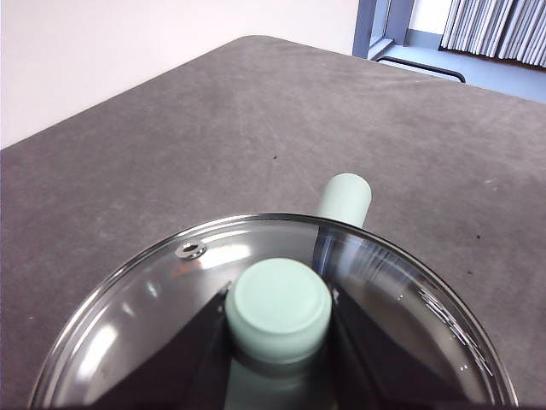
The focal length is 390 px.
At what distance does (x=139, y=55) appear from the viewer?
2.005ft

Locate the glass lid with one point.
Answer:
[154,317]

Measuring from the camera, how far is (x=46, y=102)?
51.2 cm

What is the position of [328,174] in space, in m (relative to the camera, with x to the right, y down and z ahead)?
(0.059, -0.037, 0.464)

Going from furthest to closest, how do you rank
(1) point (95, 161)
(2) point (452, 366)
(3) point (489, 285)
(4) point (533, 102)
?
1. (4) point (533, 102)
2. (1) point (95, 161)
3. (3) point (489, 285)
4. (2) point (452, 366)

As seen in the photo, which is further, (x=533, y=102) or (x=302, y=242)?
(x=533, y=102)

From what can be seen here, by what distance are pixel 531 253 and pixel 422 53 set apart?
3146 millimetres

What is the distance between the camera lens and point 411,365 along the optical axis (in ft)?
0.252

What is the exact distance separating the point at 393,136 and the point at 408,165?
2.70 inches

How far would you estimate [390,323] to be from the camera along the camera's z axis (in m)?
0.170

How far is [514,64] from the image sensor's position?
2.982 meters

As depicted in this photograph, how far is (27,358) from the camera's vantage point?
0.283m

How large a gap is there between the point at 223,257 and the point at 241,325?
0.239ft

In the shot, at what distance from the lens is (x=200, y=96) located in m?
0.607

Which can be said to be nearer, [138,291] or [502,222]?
[138,291]

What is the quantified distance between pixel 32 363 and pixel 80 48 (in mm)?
417

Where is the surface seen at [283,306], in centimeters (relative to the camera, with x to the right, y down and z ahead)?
(0.1, 2.8, 10.7)

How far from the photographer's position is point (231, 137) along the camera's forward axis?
521 millimetres
